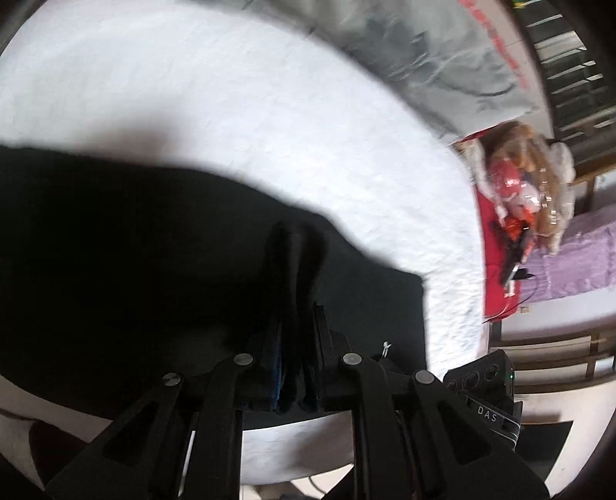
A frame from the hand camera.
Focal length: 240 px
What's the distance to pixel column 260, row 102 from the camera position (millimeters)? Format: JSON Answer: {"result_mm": 179}
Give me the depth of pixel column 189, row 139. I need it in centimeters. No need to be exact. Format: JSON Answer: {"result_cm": 14}
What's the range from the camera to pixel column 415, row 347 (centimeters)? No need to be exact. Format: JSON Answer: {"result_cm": 23}
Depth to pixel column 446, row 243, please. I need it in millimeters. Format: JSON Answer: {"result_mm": 313}
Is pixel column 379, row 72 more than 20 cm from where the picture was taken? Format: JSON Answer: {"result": true}
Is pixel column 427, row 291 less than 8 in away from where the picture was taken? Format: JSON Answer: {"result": false}
